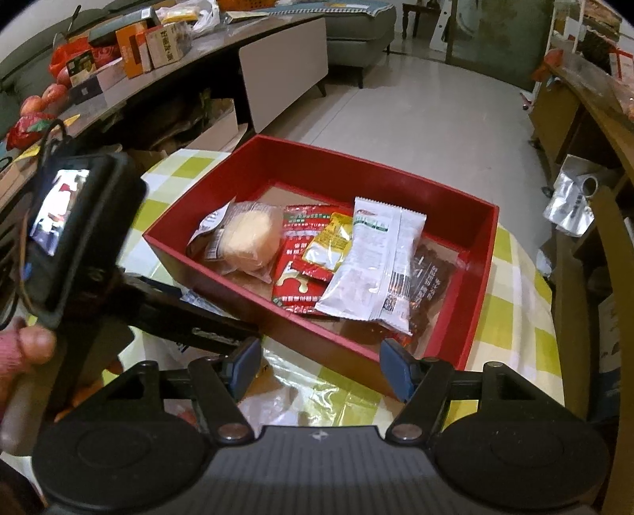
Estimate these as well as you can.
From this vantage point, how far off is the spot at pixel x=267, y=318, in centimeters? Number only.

20.7

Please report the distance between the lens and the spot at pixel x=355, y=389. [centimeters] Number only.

22.1

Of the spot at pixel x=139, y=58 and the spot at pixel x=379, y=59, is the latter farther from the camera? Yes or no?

yes

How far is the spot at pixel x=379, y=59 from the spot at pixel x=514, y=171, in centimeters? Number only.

130.7

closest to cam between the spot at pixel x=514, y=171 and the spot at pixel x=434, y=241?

spot at pixel x=434, y=241

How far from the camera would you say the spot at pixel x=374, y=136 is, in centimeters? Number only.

90.7

